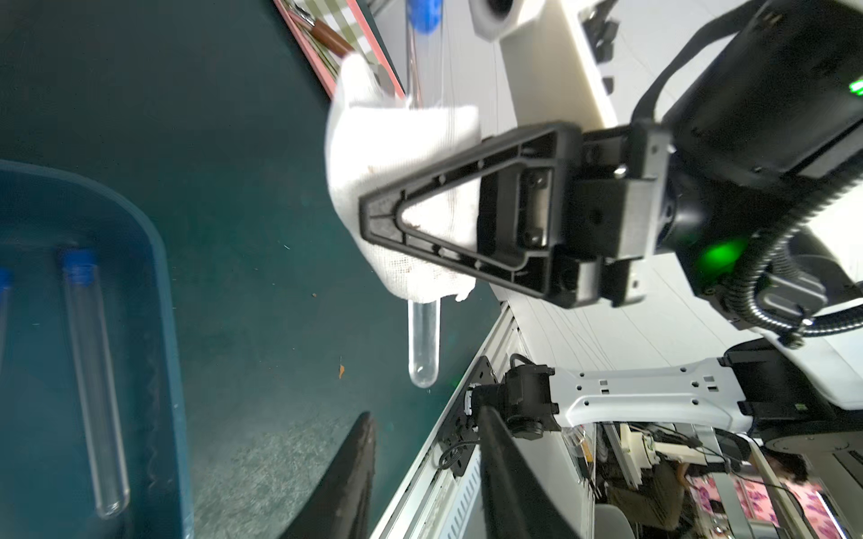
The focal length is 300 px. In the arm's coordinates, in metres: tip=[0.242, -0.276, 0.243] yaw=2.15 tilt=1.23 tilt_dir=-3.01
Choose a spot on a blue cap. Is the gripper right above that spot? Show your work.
Blue cap: at (79, 259)
Going straight down, the gripper lands at: (183, 444)
Error right in the picture ≈ -0.099 m
Error up in the picture ≈ 0.098 m
Picture right, in the arm's axes = (cos(yaw), sin(yaw)) = (cos(2.15), sin(2.15)) = (-0.547, 0.837)
Picture up, in the arm's axes = (-sin(yaw), cos(yaw)) = (-0.837, -0.547)
Move = error right × picture right + error up × picture up = -0.099 × (-0.547, 0.837) + 0.098 × (-0.837, -0.547) = (-0.028, -0.136) m
New position = tip + move = (0.242, -0.276) + (-0.028, -0.136) = (0.214, -0.412) m
Distance to move = √((-0.028)² + (-0.136)²) = 0.139 m
Lined up (within 0.02 m)? 0.139 ≥ 0.02, so no
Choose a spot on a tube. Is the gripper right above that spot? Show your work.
Tube: at (85, 309)
Going straight down, the gripper lands at: (183, 444)
Error right in the picture ≈ -0.084 m
Error up in the picture ≈ 0.071 m
Picture right, in the arm's axes = (cos(yaw), sin(yaw)) = (cos(2.15), sin(2.15)) = (-0.547, 0.837)
Picture up, in the arm's axes = (-sin(yaw), cos(yaw)) = (-0.837, -0.547)
Move = error right × picture right + error up × picture up = -0.084 × (-0.547, 0.837) + 0.071 × (-0.837, -0.547) = (-0.013, -0.109) m
New position = tip + move = (0.242, -0.276) + (-0.013, -0.109) = (0.229, -0.385) m
Distance to move = √((-0.013)² + (-0.109)²) = 0.110 m
Lined up (within 0.02 m)? 0.110 ≥ 0.02, so no
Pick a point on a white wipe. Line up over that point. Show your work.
White wipe: at (384, 139)
Going straight down, the gripper lands at: (183, 444)
Error right in the picture ≈ -0.040 m, after correcting for the viewing angle (in raw pixels, the point is right of the landing spot)
Error up in the picture ≈ 0.079 m
Picture right, in the arm's axes = (cos(yaw), sin(yaw)) = (cos(2.15), sin(2.15)) = (-0.547, 0.837)
Picture up, in the arm's axes = (-sin(yaw), cos(yaw)) = (-0.837, -0.547)
Move = error right × picture right + error up × picture up = -0.040 × (-0.547, 0.837) + 0.079 × (-0.837, -0.547) = (-0.044, -0.077) m
New position = tip + move = (0.242, -0.276) + (-0.044, -0.077) = (0.198, -0.353) m
Distance to move = √((-0.044)² + (-0.077)²) = 0.089 m
Lined up already (within 0.02 m)? 0.089 ≥ 0.02, so no
